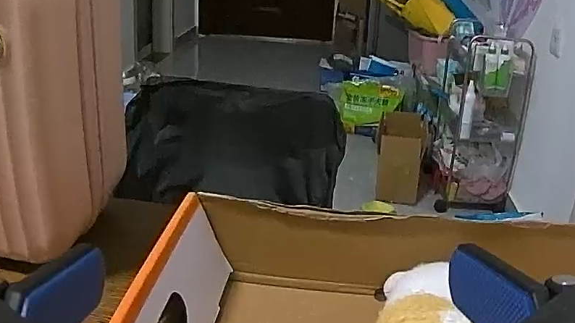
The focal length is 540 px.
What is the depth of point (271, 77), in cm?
372.2
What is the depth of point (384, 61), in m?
2.792
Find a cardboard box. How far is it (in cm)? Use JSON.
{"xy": [403, 130], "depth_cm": 215.0}
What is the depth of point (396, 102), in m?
2.529
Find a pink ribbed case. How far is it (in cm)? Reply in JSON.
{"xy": [1, 156], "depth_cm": 33.5}
